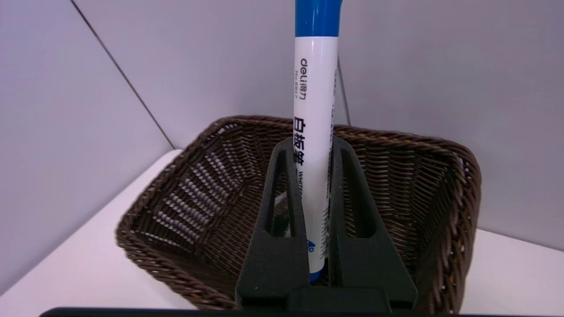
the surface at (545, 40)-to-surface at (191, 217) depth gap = 0.177 m.
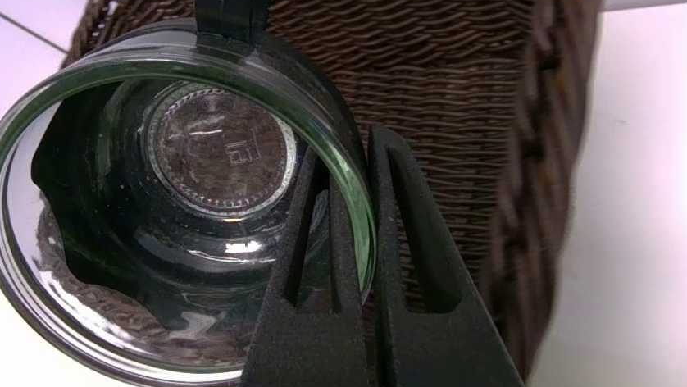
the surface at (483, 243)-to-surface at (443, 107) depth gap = 0.037 m.
